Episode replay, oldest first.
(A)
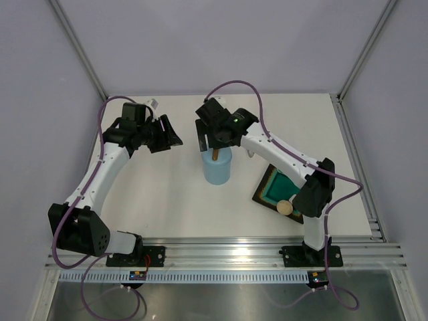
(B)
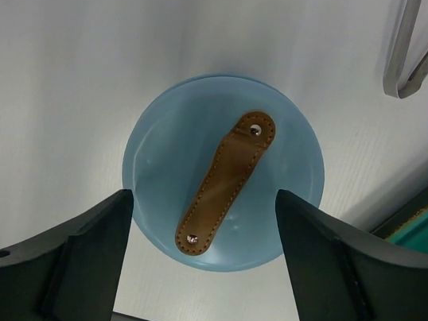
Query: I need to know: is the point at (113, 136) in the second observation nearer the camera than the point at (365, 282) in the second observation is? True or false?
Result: False
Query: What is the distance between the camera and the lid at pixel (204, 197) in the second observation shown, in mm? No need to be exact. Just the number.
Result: 150
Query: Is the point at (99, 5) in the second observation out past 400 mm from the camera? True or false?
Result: False
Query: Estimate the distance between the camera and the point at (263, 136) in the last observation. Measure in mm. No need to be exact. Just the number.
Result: 145
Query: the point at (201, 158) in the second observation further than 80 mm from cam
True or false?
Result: True
